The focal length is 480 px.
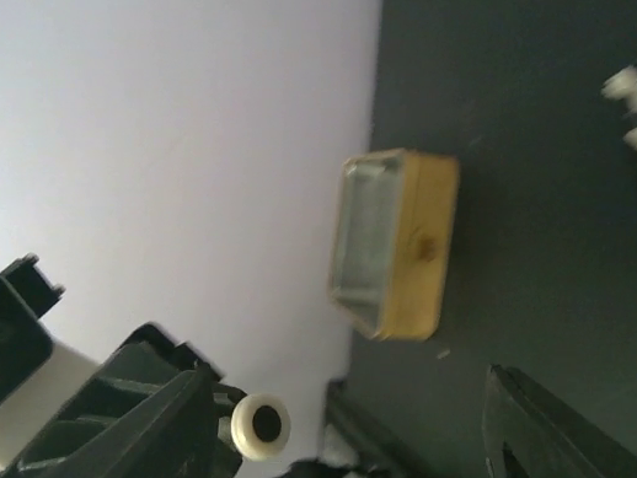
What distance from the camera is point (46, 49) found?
0.652 meters

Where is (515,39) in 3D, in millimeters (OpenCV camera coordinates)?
(165, -166, 390)

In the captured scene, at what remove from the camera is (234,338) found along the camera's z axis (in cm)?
71.9

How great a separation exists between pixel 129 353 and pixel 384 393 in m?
0.427

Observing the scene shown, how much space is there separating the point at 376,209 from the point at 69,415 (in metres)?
0.495

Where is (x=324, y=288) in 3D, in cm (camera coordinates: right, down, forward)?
(0.9, 7.6, 75.4)

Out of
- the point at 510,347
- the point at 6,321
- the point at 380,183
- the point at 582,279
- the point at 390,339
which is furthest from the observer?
the point at 380,183

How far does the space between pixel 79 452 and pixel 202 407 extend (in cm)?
2.7

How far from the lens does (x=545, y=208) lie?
13.37 inches

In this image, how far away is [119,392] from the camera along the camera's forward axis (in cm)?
18.1

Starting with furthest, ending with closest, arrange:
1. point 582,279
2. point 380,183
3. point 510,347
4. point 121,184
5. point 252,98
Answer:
1. point 252,98
2. point 121,184
3. point 380,183
4. point 510,347
5. point 582,279

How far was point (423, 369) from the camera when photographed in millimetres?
483

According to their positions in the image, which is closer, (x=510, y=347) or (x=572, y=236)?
(x=572, y=236)

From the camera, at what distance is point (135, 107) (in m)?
0.682

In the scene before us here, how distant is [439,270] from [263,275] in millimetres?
335

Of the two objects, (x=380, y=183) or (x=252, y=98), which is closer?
(x=380, y=183)

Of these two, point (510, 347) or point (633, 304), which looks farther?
point (510, 347)

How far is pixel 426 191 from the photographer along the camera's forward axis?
17.66 inches

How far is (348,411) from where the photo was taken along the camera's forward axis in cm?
65.2

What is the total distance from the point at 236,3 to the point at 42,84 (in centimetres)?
29.8

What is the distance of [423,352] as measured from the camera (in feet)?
1.596

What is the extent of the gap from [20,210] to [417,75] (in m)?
0.539

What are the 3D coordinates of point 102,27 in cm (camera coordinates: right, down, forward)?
(-30.2, -29.6, 67.2)
